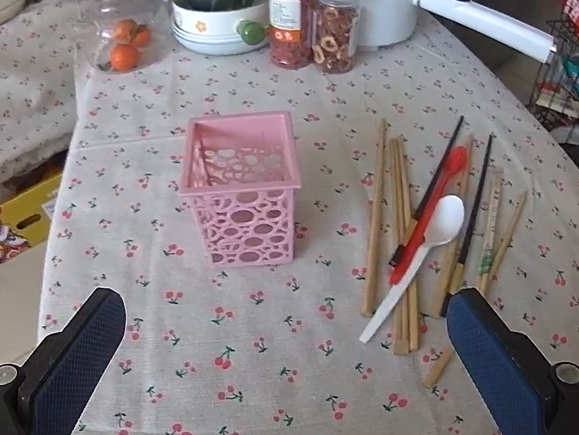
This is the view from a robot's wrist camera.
The scene depth at the red utensil at pixel [455, 163] is 15.2 inches.
Measured across, the pink perforated utensil holder at pixel [238, 166] comes to 2.9 inches.
Taking depth into account, the red utensil at pixel [455, 163] and the black chopstick at pixel [399, 251] are 5.6 inches apart.
Lengthwise, the pink perforated utensil holder at pixel [238, 166] comes in at around 4.7 inches.
The distance separating the white spoon at pixel [448, 217] and the pink perforated utensil holder at pixel [238, 166] is roughly 7.6 inches.
